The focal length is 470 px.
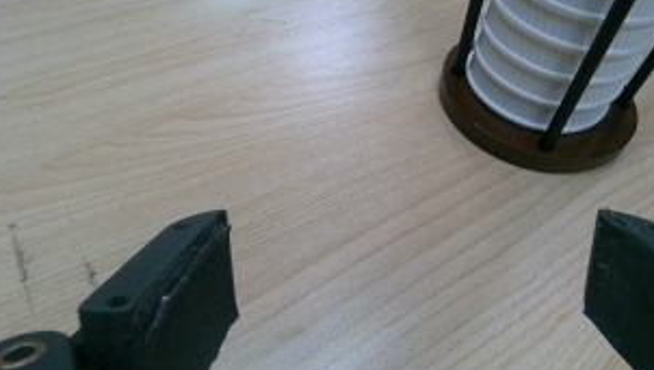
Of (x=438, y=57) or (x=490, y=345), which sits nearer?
(x=490, y=345)

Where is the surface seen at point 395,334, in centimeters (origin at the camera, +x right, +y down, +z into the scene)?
(2.5, 5.5, 16.8)

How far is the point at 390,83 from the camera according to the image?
0.849 feet

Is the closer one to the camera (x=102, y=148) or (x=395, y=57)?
(x=102, y=148)

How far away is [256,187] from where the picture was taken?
0.207 m

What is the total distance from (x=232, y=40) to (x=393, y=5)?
109 mm

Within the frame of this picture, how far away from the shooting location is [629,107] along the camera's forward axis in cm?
24.1

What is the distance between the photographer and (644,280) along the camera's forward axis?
7.7 centimetres

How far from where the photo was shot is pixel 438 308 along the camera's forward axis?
175 millimetres

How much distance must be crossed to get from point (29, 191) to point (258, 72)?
12.1cm

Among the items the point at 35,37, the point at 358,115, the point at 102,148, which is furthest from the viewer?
the point at 35,37

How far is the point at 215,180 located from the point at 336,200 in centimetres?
5.3

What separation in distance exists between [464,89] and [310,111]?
81 mm

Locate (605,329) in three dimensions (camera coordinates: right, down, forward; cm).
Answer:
(5.6, 2.9, 8.8)

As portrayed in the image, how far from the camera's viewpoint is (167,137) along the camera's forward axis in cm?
22.3

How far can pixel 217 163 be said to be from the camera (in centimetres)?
21.5

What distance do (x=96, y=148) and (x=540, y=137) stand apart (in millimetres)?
207

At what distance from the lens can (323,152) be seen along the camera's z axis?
0.223m

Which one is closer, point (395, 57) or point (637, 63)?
point (637, 63)

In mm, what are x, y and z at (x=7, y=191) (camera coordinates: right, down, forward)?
(-130, 3, 199)

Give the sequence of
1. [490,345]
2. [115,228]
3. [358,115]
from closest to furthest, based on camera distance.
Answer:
[490,345] → [115,228] → [358,115]

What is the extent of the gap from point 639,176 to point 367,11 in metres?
0.186

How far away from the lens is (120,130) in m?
0.224
